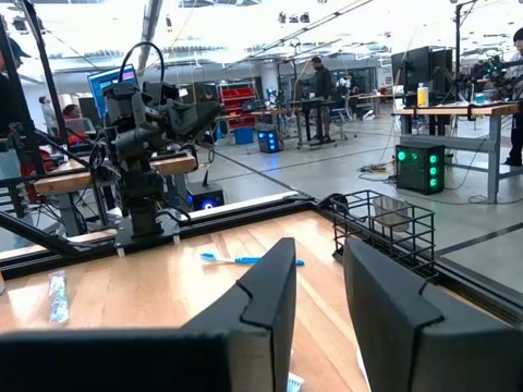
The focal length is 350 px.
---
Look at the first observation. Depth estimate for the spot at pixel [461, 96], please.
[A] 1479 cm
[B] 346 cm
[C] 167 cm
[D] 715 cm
B

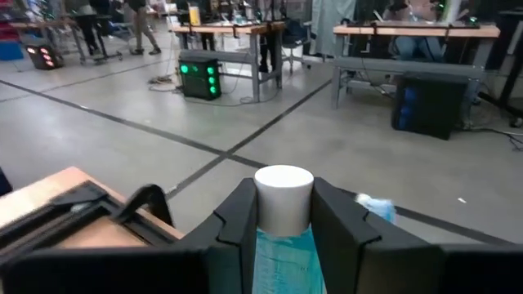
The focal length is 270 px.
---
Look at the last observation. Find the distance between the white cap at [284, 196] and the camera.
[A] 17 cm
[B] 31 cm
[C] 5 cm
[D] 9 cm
D

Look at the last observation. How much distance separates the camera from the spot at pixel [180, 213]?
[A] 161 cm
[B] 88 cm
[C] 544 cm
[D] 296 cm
A

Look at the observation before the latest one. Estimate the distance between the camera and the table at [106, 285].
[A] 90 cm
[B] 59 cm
B

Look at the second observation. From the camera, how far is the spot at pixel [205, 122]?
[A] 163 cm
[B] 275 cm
B

